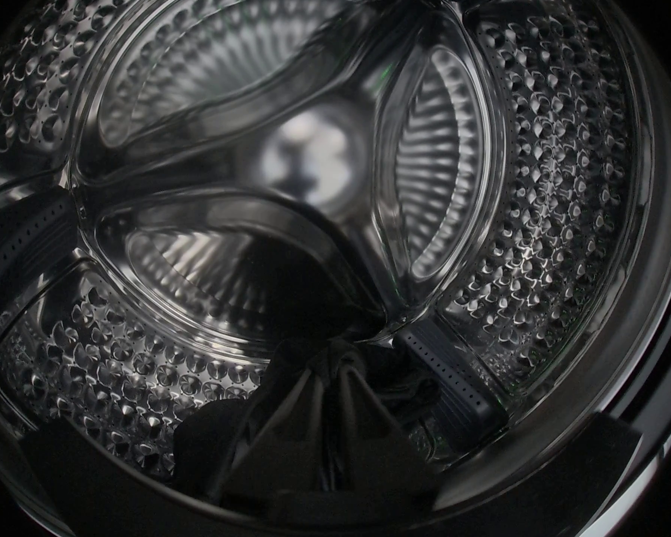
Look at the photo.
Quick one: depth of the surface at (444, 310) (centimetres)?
26
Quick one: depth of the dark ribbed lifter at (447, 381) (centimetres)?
16
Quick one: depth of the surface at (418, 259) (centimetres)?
25
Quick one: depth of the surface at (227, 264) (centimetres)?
18
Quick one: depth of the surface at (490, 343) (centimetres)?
19
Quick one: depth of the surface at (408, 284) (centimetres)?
25
